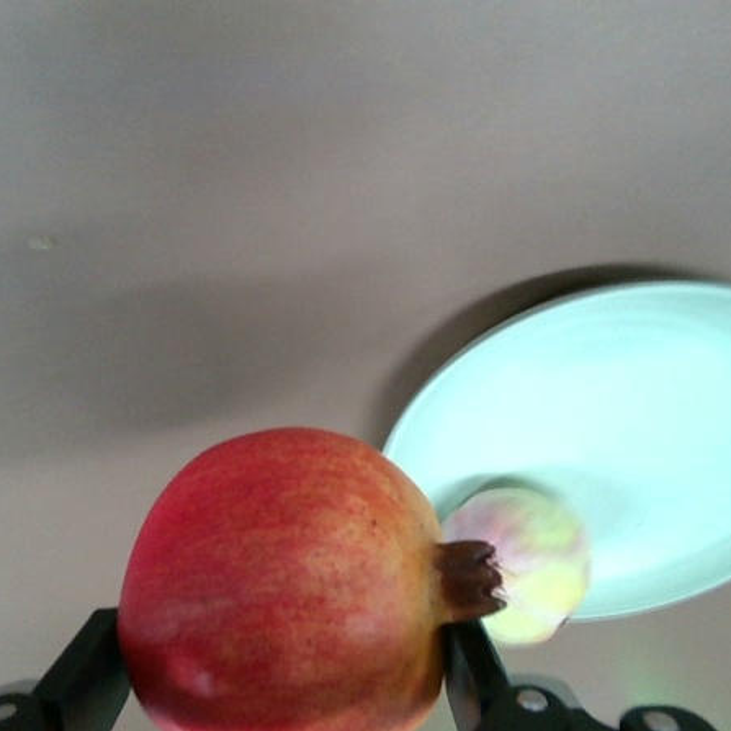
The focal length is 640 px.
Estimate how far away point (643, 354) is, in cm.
29.1
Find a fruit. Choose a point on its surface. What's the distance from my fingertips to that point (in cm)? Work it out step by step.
Where the fingertips would meet: at (286, 625), depth ≈ 16.4 cm
Fruit: at (293, 581), depth ≈ 12.7 cm
Ahead = object depth - fingertip depth = 12.7 - 16.4 = -3.7 cm
Right of the fingertips ≈ 0.4 cm
Down from the fingertips ≈ -2.2 cm
Total distance = √(ahead² + right² + down²) = √((-3.7)² + 0.4² + (-2.2)²) = 4.3 cm
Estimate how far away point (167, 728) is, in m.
0.133
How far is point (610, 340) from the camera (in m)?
0.287
